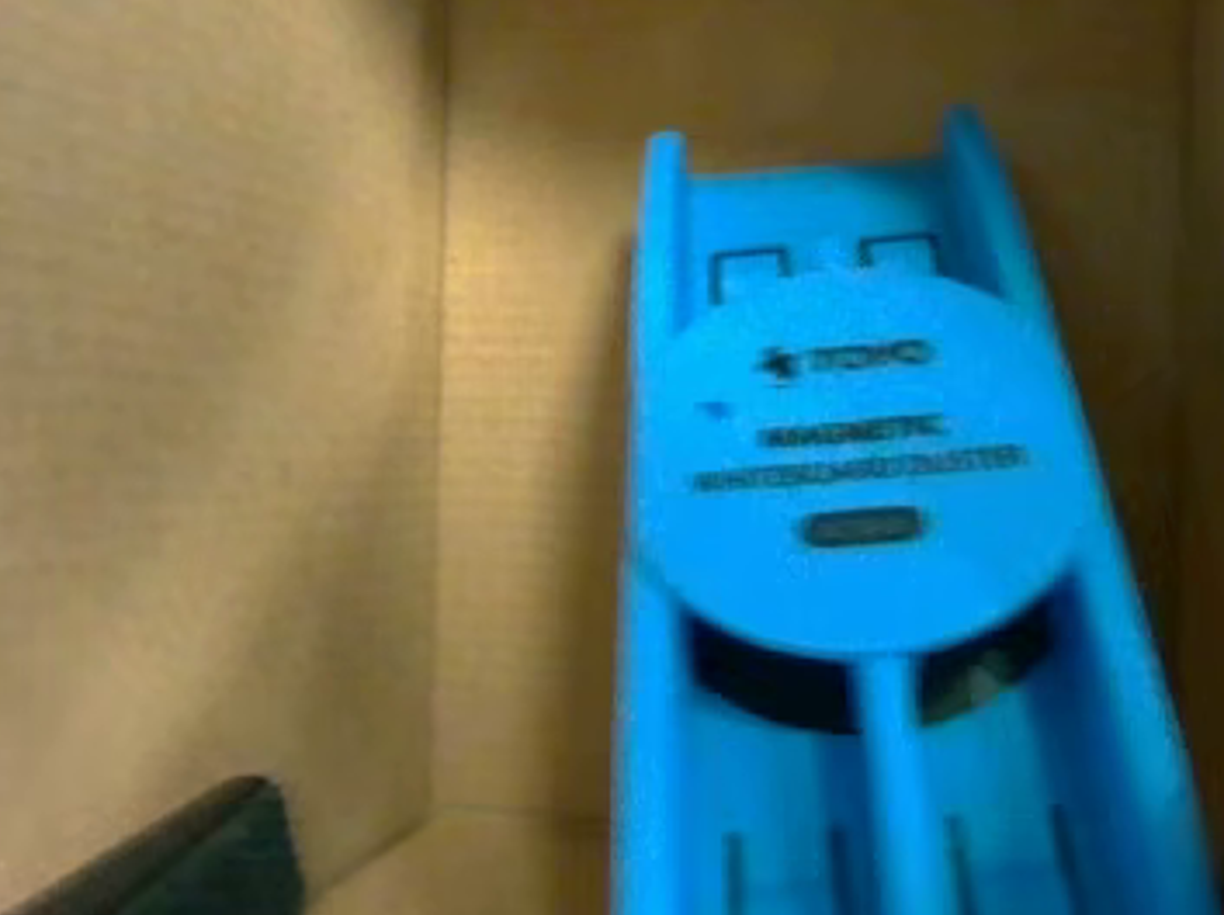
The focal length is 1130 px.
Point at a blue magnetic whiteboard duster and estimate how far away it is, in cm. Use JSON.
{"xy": [910, 861], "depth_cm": 9.2}
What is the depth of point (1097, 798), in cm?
10.1
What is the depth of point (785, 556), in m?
0.112
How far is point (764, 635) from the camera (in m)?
0.106
